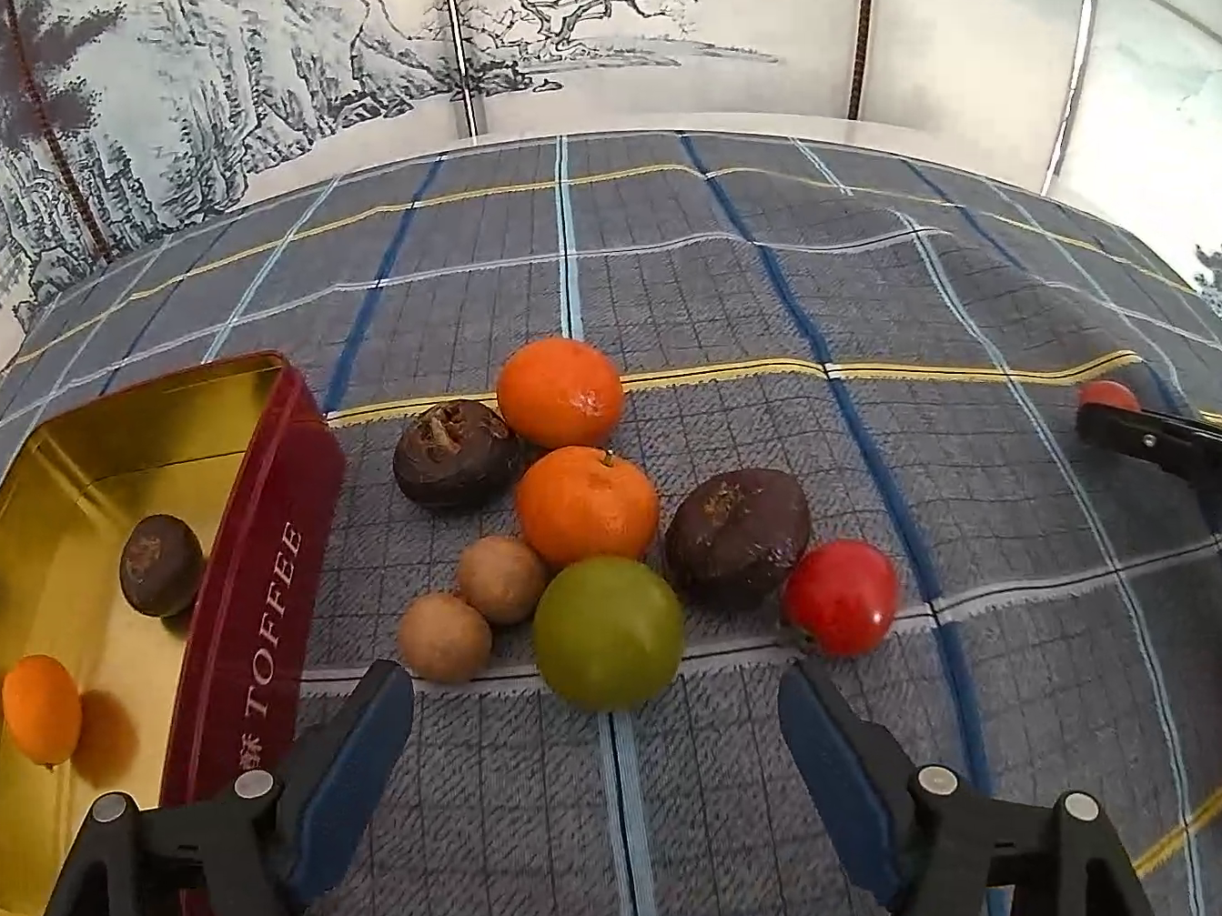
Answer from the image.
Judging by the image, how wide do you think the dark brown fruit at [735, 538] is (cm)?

3.9

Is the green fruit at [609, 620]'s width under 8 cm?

yes

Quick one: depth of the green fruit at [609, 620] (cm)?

12.0

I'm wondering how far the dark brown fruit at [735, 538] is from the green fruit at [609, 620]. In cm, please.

4.3

